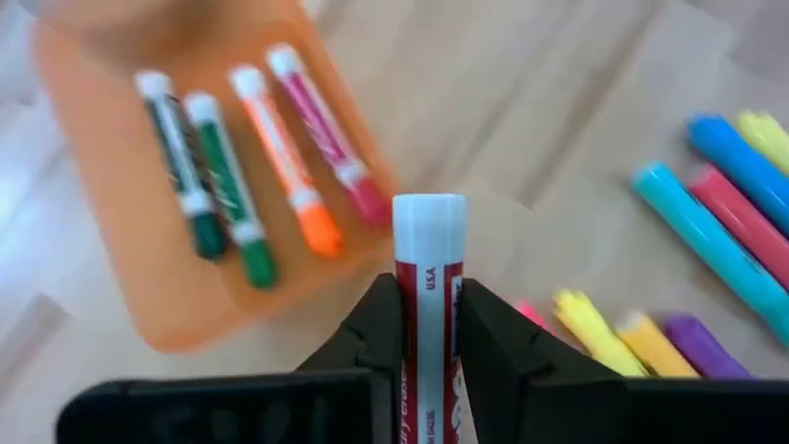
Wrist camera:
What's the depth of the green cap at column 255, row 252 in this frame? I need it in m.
It's about 0.221 m away.
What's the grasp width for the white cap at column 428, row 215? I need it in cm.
Maybe 1.8 cm.
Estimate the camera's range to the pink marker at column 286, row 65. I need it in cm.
About 23.2 cm from the camera.
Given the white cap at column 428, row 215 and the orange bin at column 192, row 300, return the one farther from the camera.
I think the orange bin.
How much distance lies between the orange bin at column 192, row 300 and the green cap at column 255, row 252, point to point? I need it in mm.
Best guess: 56 mm.
